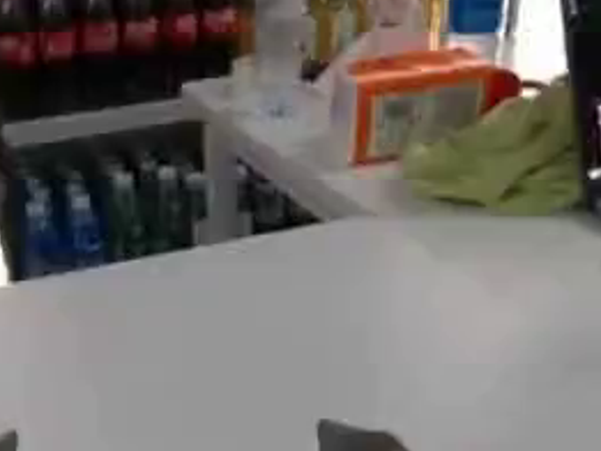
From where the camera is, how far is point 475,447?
40.3cm

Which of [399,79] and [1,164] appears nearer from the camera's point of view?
[399,79]

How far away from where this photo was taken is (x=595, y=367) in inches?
18.79

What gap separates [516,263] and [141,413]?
0.320 m

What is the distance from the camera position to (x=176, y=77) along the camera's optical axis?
1.336 m

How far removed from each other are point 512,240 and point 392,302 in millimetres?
148

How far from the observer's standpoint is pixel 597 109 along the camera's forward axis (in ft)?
2.249

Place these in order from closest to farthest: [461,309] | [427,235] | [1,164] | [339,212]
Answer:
[461,309] → [427,235] → [339,212] → [1,164]

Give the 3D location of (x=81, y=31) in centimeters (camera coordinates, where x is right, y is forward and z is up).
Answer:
(-36.2, 124.0, 32.1)

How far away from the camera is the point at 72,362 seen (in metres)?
0.460

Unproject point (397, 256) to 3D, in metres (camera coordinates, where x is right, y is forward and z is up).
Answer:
(0.071, 0.612, -0.025)

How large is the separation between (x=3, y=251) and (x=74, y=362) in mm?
791

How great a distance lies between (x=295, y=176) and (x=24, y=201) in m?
0.701

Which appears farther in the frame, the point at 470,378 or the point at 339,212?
the point at 339,212

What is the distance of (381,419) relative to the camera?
420 mm

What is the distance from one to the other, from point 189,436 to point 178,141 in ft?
3.892

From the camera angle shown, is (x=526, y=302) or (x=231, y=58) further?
(x=231, y=58)

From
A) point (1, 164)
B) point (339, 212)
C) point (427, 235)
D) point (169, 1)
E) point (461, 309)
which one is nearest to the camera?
point (461, 309)

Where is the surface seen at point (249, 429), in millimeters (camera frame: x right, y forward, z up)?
(-28, 407, -110)

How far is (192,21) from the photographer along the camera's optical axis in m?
1.304

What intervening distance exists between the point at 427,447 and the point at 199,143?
3.911ft

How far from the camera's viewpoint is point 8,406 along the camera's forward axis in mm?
414

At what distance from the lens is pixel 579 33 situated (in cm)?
68.0
